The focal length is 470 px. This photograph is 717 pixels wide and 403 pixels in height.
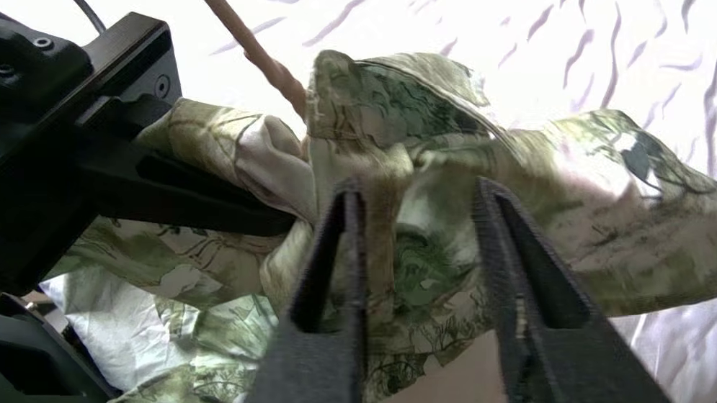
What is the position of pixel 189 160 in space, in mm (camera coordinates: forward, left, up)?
(166, 59, 15)

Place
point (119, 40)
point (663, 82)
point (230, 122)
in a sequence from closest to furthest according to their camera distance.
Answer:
1. point (230, 122)
2. point (119, 40)
3. point (663, 82)

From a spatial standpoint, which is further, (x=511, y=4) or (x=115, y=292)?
(x=511, y=4)

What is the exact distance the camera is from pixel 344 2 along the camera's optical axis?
600 millimetres

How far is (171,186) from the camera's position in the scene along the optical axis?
0.536 ft

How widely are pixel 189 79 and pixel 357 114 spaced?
479mm

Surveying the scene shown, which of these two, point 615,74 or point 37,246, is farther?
point 615,74

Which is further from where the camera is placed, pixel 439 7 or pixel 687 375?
pixel 439 7

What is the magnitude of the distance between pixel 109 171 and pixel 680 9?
2.334 feet

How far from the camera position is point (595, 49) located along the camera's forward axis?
578 millimetres

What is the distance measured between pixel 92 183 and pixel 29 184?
1.8cm

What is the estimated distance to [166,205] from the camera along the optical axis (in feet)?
0.55

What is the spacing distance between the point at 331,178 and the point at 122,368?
452mm

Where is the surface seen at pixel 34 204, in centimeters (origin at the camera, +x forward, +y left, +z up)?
(15.7, 10.6, -0.1)

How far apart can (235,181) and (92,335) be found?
43.5 centimetres

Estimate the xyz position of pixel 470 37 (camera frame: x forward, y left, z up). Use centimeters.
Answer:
(58.7, -14.3, 21.0)

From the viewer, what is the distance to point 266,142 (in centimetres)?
15.1

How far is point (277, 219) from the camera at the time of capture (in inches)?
6.59

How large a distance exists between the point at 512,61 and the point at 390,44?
0.16m

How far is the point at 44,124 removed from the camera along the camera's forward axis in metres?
0.15

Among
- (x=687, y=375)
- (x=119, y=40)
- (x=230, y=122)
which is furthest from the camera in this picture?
(x=687, y=375)

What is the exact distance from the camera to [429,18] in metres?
0.59

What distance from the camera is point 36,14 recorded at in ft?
1.92
